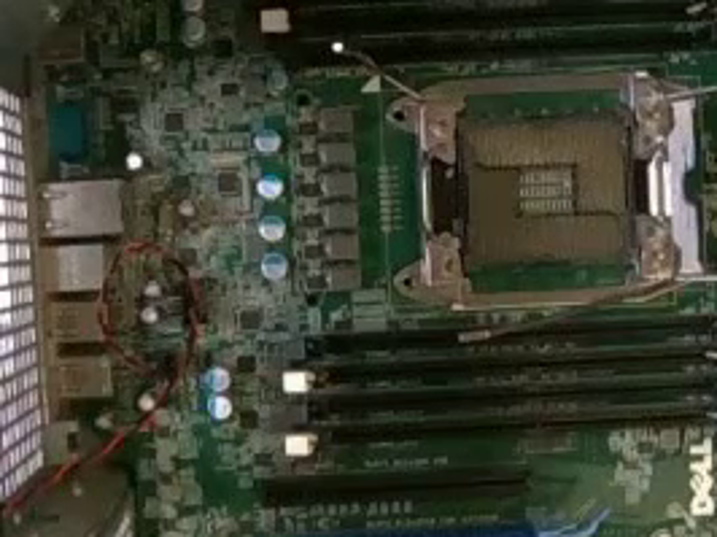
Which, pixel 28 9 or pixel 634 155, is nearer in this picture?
pixel 28 9

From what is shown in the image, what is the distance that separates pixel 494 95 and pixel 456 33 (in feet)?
0.080

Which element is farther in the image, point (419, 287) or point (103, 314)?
point (419, 287)

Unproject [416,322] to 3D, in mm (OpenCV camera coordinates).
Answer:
(19, 18, 363)

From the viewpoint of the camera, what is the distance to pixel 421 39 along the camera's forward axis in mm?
359

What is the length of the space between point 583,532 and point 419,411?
0.067 meters

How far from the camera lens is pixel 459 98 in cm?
36.1

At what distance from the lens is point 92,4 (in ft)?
1.162

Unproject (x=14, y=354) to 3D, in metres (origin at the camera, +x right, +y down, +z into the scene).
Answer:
(-0.091, 0.023, 0.276)

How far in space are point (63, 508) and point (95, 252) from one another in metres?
0.079

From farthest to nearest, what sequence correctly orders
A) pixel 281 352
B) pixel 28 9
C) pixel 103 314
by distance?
pixel 281 352, pixel 103 314, pixel 28 9

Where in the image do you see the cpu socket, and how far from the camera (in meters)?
(545, 187), 0.360 meters

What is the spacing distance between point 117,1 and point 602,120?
168 millimetres

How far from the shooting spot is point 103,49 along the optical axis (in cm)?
35.4

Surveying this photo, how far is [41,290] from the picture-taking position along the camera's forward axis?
32.1 centimetres

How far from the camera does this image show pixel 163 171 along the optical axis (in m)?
0.356

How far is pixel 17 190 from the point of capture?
30.3cm

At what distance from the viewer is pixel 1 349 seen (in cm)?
25.3
